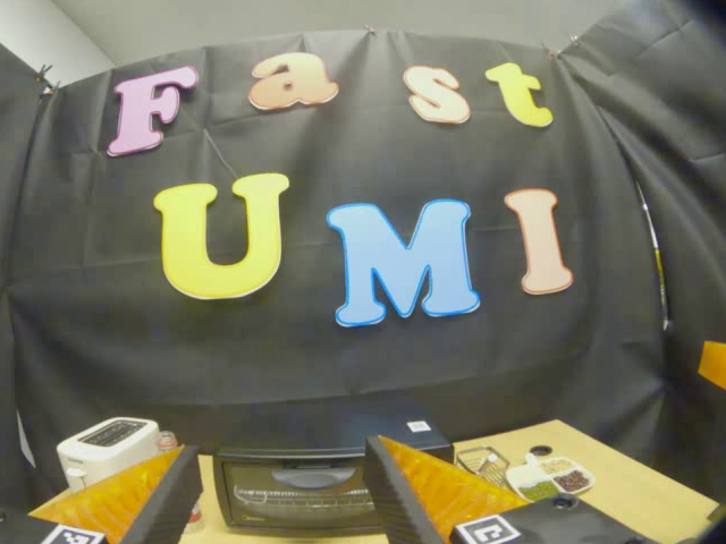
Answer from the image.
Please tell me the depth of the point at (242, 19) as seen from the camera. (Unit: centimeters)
170.3 cm
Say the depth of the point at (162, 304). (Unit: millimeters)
802 mm
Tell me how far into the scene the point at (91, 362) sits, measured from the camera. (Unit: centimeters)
74.5 cm
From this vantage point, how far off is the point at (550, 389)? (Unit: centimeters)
90.1 cm
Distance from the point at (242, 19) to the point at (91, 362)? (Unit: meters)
2.350 m
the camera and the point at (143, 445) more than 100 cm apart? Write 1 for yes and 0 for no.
0
